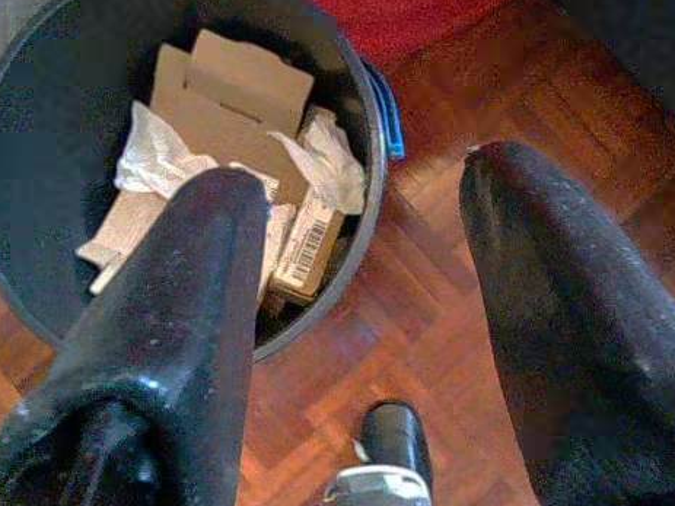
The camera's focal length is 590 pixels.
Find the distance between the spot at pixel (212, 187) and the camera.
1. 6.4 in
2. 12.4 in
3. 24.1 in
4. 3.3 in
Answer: 4
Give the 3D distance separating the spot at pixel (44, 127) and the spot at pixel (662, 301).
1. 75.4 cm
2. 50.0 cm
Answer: 2
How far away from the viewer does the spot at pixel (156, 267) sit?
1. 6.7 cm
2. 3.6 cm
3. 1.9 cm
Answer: 1
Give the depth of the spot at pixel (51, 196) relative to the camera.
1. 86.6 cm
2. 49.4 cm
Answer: 2
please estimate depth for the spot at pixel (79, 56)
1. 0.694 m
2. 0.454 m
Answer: 2
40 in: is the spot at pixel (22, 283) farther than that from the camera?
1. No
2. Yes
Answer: 1
